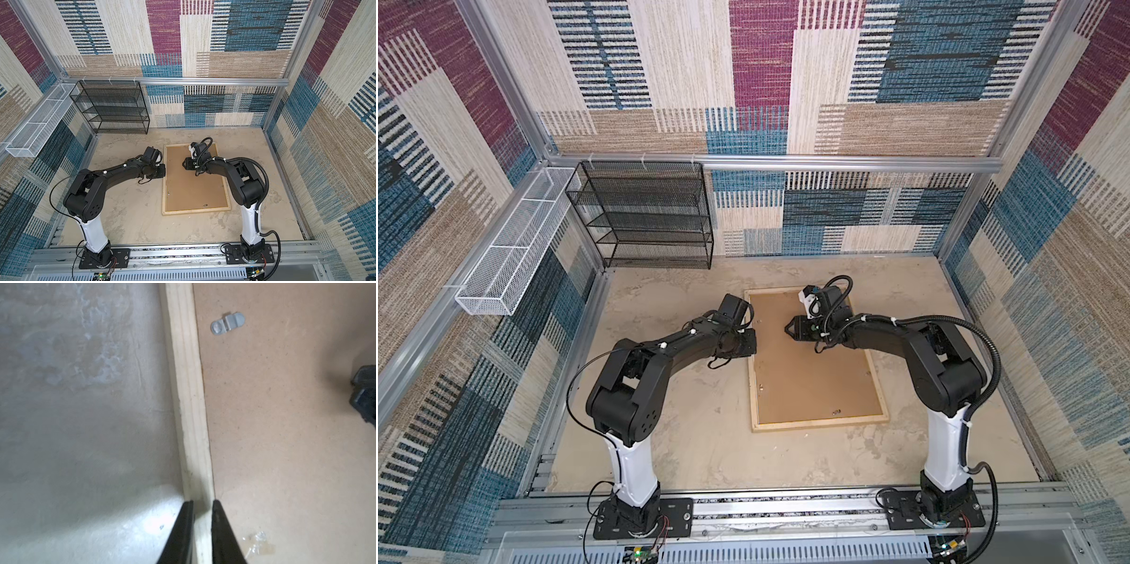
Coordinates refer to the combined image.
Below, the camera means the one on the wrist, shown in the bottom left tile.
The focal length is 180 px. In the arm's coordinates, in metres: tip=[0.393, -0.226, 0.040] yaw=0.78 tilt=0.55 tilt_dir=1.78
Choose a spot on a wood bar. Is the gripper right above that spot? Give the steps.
Wood bar: at (186, 366)
Spot straight below the gripper: (198, 508)
Offset right in the image ≈ -0.005 m
Offset up in the image ≈ 0.073 m
Image right, in the arm's axes = (cos(yaw), sin(yaw)) = (cos(0.78), sin(0.78)) = (0.711, 0.703)
Image up, in the arm's axes = (-sin(yaw), cos(yaw)) = (-0.703, 0.711)
Move = offset right × image right + offset up × image up = -0.005 × (0.711, 0.703) + 0.073 × (-0.703, 0.711) = (-0.055, 0.048) m
Goal = tip + move = (0.393, -0.226) + (-0.055, 0.048) = (0.338, -0.178) m
Length of the move = √((-0.055)² + 0.048²) = 0.073 m
Lined up (within 0.02 m)? 0.073 ≥ 0.02, so no
